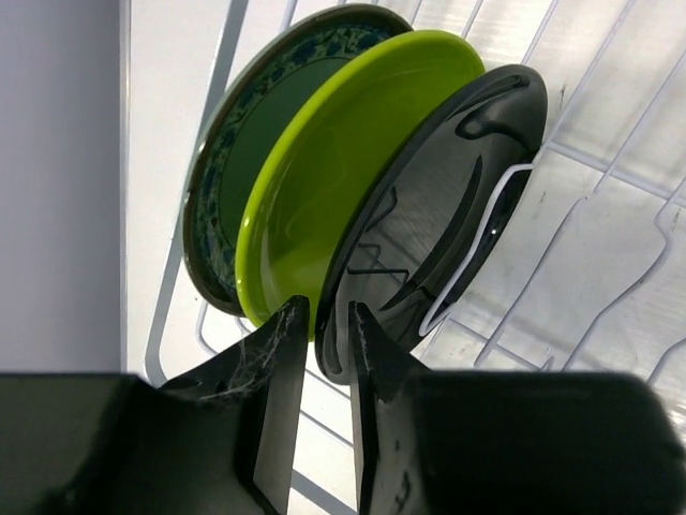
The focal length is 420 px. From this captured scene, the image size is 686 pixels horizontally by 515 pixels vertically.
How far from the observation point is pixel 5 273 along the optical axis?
0.33 m

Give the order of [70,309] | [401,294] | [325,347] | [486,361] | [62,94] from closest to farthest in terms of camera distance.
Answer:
[325,347] < [401,294] < [486,361] < [62,94] < [70,309]

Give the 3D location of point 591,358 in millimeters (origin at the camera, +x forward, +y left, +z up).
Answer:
(244, -145, -57)

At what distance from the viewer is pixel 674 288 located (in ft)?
0.72

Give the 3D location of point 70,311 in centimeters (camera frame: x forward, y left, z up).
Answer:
(38.1, 25.0, -4.6)

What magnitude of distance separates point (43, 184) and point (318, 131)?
302 mm

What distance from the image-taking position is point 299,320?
5.16 inches

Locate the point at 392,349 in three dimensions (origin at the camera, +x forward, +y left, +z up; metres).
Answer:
(0.097, -0.011, -0.020)

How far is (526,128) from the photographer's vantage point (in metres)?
0.18

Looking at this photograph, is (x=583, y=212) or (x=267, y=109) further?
(x=583, y=212)

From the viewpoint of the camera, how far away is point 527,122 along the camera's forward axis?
18.2 centimetres

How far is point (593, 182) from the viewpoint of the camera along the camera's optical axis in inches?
8.69

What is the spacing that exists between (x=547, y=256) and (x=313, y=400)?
20.1 cm

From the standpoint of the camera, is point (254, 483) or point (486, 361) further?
point (486, 361)

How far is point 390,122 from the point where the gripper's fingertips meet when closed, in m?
0.07

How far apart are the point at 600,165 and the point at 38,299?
1.409ft

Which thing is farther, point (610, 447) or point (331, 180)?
point (331, 180)

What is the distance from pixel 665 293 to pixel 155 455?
26.1 centimetres

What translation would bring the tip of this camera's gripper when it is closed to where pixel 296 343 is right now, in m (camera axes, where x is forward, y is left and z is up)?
(-0.020, 0.008, -0.009)

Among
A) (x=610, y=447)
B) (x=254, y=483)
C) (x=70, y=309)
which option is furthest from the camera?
(x=70, y=309)

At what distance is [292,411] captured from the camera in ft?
0.42

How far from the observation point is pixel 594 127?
0.701 ft

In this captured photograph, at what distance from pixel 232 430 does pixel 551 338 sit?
0.24 meters

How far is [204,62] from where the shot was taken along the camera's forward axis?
29.0 cm

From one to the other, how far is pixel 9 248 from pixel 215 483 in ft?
1.20

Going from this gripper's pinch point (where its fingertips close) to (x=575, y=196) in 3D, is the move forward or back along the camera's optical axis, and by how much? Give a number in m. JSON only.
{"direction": "forward", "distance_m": 0.076}

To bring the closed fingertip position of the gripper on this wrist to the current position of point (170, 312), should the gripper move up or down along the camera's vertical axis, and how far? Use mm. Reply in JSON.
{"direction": "down", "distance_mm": 28}
